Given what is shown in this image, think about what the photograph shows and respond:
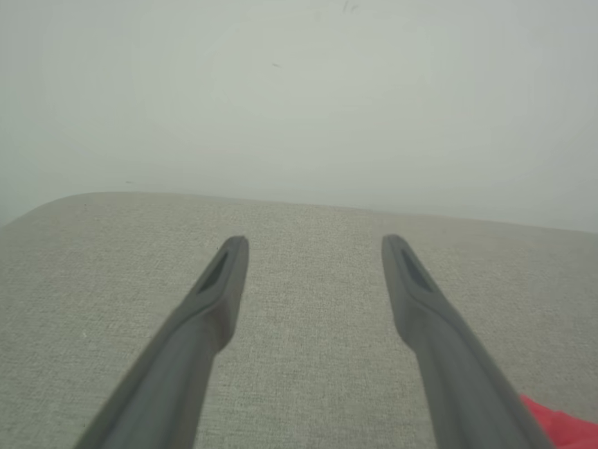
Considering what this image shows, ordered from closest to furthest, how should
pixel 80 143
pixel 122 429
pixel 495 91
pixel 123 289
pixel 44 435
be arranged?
pixel 122 429, pixel 44 435, pixel 123 289, pixel 495 91, pixel 80 143

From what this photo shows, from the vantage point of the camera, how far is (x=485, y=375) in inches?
2.31

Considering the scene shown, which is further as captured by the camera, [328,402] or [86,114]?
[86,114]

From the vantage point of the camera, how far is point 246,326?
26.8 cm

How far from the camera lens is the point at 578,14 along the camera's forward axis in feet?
1.49

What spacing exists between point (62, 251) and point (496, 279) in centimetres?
43.5

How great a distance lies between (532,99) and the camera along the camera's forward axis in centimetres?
52.1

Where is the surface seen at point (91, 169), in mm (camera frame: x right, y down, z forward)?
(-395, -106, 672)

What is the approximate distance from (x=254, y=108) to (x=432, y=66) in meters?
0.30

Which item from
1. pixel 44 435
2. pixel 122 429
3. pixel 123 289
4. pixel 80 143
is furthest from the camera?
pixel 80 143

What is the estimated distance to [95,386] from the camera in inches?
8.78

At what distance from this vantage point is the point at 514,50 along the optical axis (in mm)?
490

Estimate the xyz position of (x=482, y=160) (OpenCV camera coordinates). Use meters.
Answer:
(0.328, -0.116, 0.581)

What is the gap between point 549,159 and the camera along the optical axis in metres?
0.56

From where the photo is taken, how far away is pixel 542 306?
29.3 centimetres

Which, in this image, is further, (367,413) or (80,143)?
(80,143)

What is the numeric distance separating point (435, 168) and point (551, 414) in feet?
1.51

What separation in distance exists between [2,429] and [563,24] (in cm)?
75.6

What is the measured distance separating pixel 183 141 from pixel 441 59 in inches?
17.94

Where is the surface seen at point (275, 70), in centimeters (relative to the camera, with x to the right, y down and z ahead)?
(-3.8, -24.8, 54.4)

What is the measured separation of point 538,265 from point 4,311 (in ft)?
1.65

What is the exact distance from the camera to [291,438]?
7.77 inches

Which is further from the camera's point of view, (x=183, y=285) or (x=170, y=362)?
(x=183, y=285)
